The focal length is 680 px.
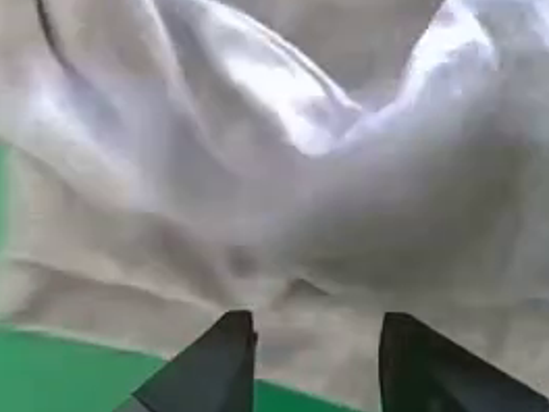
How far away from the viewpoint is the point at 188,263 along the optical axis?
0.494 feet

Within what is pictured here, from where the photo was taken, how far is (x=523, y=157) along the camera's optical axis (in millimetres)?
129

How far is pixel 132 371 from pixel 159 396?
9.9 centimetres

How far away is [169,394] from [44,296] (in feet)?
0.330

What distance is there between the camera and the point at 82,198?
0.491 ft

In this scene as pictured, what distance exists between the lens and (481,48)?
0.418ft

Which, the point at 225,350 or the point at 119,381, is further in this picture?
the point at 119,381

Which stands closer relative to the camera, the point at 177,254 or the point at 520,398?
the point at 520,398

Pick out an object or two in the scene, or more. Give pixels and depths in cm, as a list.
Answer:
- grey garment [302,309]: 15.3 cm

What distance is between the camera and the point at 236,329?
0.094m

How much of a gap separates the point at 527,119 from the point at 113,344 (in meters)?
0.107

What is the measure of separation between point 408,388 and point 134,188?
7.8 centimetres

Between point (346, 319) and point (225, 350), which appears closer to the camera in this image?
point (225, 350)

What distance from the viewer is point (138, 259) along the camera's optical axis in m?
0.152

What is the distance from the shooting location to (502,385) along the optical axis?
3.03 inches

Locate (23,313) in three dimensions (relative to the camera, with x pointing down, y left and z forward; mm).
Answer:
(27, 64, 166)

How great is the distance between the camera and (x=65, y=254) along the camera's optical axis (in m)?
0.155

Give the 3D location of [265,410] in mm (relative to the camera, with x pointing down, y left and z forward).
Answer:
(52, 3, 168)
